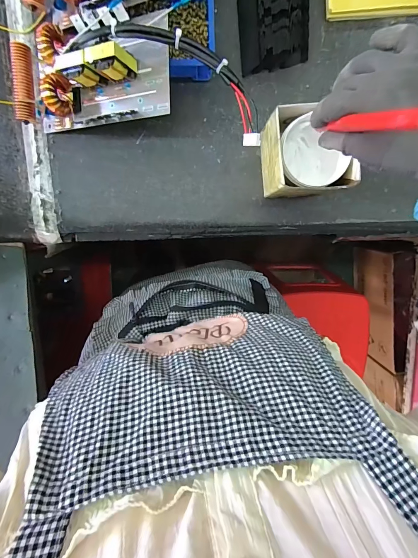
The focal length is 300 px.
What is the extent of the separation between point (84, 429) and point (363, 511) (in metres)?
0.17

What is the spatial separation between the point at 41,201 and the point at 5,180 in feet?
0.21

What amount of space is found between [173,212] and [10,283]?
0.955 ft

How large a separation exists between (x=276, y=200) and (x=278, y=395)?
13.94 inches

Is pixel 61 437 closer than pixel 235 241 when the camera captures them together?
Yes

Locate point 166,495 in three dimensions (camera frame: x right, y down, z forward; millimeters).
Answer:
(-23, 119, 174)

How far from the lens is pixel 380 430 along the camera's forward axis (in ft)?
0.62

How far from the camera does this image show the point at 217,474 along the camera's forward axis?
0.18m

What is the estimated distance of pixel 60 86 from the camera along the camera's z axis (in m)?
0.40

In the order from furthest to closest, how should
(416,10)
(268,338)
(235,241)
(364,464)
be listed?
1. (235,241)
2. (416,10)
3. (268,338)
4. (364,464)

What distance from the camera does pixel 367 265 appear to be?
116.2 centimetres

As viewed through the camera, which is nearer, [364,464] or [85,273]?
[364,464]

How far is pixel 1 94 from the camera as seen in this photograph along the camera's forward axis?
45.2cm

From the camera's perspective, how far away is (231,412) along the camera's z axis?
200 mm

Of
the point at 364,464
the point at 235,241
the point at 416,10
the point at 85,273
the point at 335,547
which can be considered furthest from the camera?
the point at 235,241

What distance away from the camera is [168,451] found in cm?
18.7

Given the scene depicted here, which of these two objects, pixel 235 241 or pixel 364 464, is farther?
pixel 235 241

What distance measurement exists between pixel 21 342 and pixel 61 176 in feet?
0.95

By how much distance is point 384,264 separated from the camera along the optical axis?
1.05m

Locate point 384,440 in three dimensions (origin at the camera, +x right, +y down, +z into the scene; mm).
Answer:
(106, 96, 187)

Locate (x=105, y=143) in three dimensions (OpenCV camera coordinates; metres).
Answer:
(-0.165, -0.217, 0.468)

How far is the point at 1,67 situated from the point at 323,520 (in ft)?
2.15

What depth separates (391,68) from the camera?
0.828 ft
